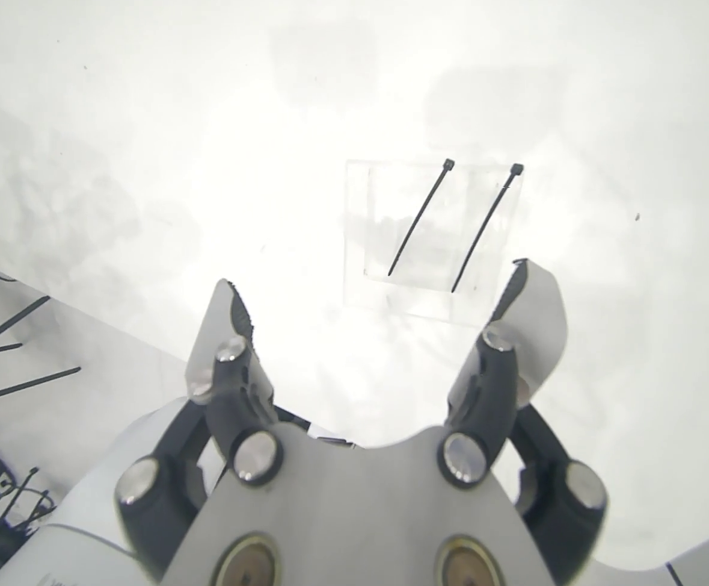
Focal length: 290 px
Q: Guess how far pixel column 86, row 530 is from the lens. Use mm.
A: Pixel column 86, row 530 sits about 377 mm away.
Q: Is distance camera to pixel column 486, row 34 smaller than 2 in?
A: no
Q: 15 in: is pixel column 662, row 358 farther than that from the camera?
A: no
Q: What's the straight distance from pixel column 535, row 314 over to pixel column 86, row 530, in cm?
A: I'd say 56.6 cm.
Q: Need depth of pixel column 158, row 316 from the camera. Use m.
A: 0.315 m from the camera.
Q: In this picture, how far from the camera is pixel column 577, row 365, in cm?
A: Estimated at 19.5 cm.
